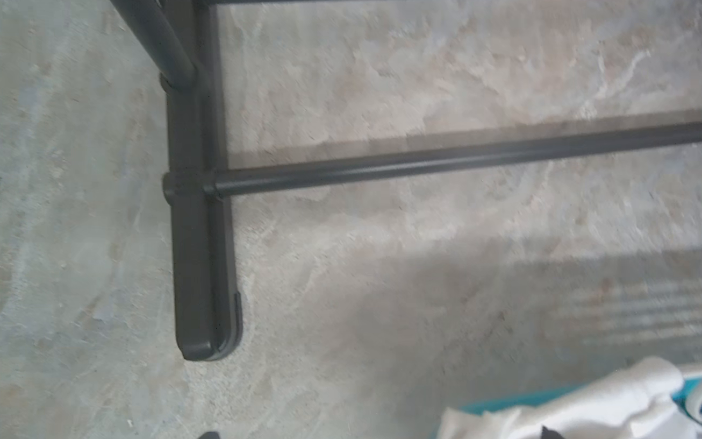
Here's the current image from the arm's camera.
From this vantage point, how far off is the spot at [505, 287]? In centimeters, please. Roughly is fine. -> The spot at [505, 287] sits about 29 cm away.
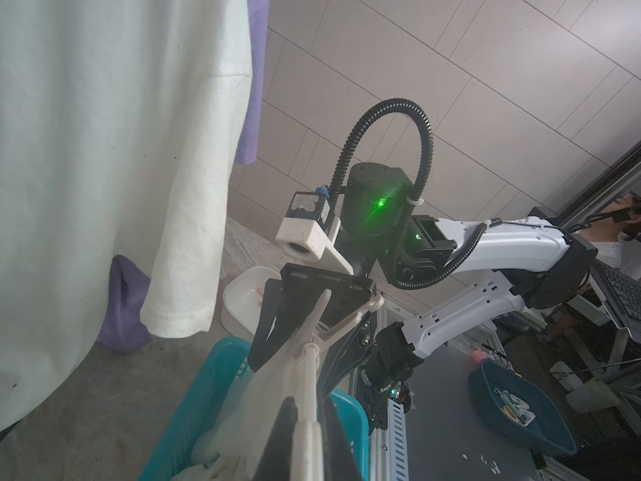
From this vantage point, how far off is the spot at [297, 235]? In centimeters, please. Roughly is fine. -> The spot at [297, 235] sits about 22 cm away.
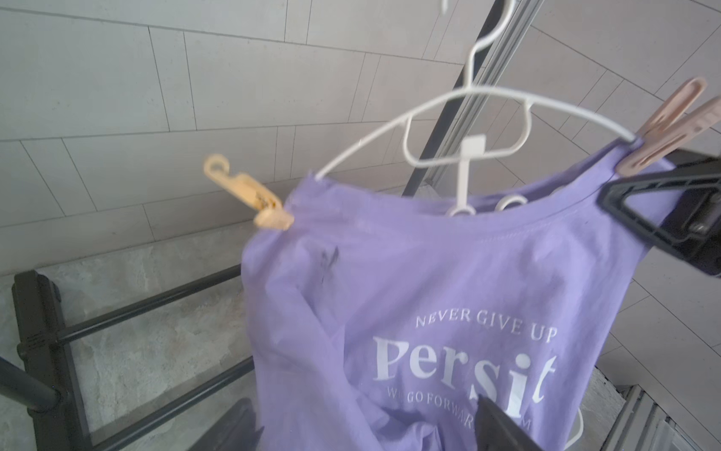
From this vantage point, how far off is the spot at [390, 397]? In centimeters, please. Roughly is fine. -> The spot at [390, 397] sits about 29 cm away.
